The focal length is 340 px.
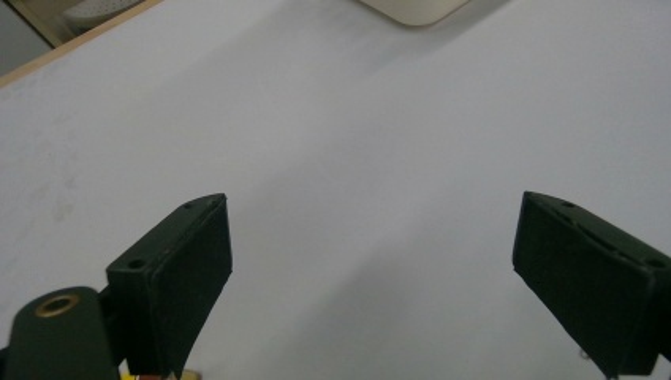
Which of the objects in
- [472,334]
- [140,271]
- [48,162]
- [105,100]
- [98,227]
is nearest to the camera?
[140,271]

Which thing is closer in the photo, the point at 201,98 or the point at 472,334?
the point at 472,334

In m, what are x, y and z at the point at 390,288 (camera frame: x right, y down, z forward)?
(0.023, 0.042, 0.145)

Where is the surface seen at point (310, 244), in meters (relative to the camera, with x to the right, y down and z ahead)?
(-0.012, 0.026, 0.163)

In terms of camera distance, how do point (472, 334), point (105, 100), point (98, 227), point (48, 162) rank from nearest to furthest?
point (472, 334) → point (98, 227) → point (48, 162) → point (105, 100)

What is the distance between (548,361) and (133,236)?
199 millimetres

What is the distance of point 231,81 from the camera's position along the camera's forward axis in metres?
0.24

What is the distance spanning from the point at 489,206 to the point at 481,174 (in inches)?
0.68

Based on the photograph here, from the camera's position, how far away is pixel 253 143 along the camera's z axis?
204 millimetres

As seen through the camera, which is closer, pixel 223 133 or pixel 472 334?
pixel 472 334

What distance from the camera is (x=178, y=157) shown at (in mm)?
210

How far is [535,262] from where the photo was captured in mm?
91

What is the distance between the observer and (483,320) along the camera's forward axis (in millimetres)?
132

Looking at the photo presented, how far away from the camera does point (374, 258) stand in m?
0.15

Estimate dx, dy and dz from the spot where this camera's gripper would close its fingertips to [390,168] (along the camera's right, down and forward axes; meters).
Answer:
(0.018, -0.018, 0.063)

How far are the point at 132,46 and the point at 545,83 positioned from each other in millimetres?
313

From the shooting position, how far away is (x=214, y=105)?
229mm

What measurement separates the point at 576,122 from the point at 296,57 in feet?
0.57

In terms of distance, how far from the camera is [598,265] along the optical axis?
7.2 cm

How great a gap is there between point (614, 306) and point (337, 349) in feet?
0.32

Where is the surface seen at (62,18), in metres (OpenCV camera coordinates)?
(-1.119, -0.703, 1.395)

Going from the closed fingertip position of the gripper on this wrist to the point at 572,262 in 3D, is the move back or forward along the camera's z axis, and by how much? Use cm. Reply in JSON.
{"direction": "back", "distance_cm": 3.4}

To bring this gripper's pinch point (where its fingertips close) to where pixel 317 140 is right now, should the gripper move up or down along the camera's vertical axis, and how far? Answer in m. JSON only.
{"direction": "up", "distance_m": 0.036}

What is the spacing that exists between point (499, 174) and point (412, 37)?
11.7 centimetres

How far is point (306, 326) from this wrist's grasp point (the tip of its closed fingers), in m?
0.06

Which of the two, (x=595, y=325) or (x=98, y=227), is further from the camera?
(x=98, y=227)

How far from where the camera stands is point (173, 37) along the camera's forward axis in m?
0.28
